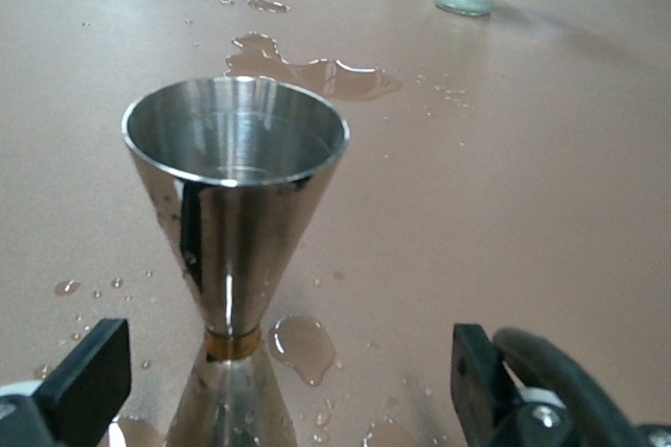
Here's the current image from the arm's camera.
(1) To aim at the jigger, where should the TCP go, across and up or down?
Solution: left by 0.013 m, up by 0.061 m
